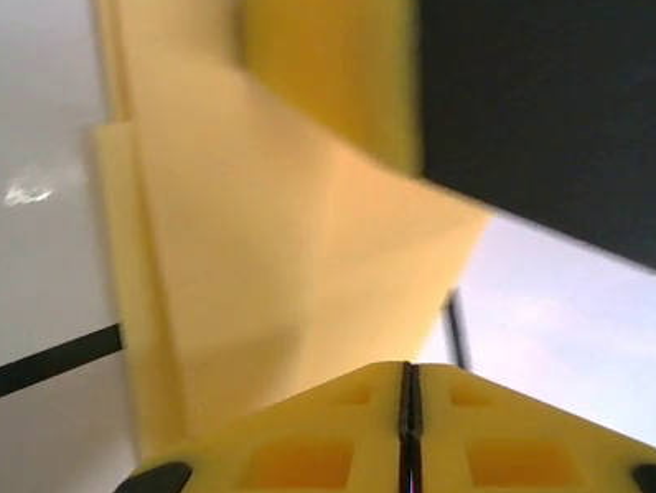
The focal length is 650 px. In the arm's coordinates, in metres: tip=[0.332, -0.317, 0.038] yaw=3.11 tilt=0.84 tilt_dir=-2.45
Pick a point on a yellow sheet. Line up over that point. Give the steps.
Yellow sheet: pixel (279, 266)
Where the gripper would land: (315, 357)
Error right in the image ≈ -0.008 m
Error up in the image ≈ 0.017 m
Image right, in the arm's axes = (cos(yaw), sin(yaw)) = (cos(3.11), sin(3.11)) = (-1.000, 0.032)
Image up, in the arm's axes = (-sin(yaw), cos(yaw)) = (-0.032, -1.000)
Move = error right × image right + error up × image up = -0.008 × (-1.000, 0.032) + 0.017 × (-0.032, -1.000) = (0.007, -0.017) m
Target = tip + move = (0.332, -0.317) + (0.007, -0.017) = (0.339, -0.334) m
Distance to move = √(0.007² + (-0.017)²) = 0.018 m
Already lined up (within 0.02 m)? 0.018 < 0.02, so yes
